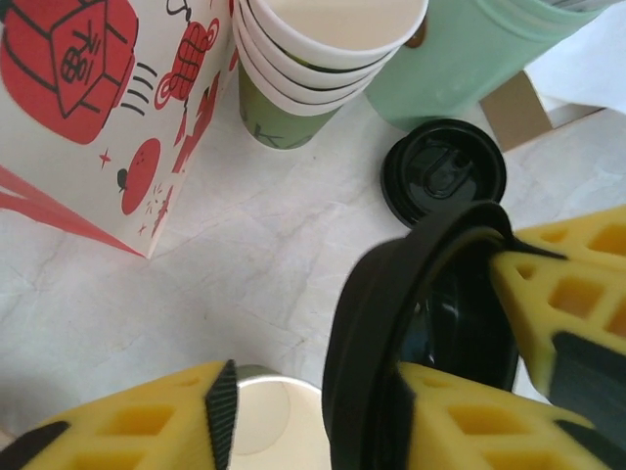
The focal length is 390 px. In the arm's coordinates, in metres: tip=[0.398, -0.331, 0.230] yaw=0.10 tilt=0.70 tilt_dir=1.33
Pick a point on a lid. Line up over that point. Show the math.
Lid: pixel (446, 165)
Where the gripper would land: (310, 381)
Error right in the picture ~ 0.170 m
Error up in the picture ~ 0.137 m
Picture right, in the arm's axes = (cos(yaw), sin(yaw)) = (cos(0.10), sin(0.10)) = (0.995, 0.100)
Picture up, in the arm's axes = (-sin(yaw), cos(yaw)) = (-0.100, 0.995)
Move = error right * picture right + error up * picture up = 0.170 * (0.995, 0.100) + 0.137 * (-0.100, 0.995) = (0.155, 0.153) m
Goal = tip + move = (0.398, -0.331) + (0.155, 0.153) = (0.553, -0.178) m
Length of the move = sqrt(0.155**2 + 0.153**2) = 0.218 m
Already lined up (within 0.02 m)? 0.218 >= 0.02, so no
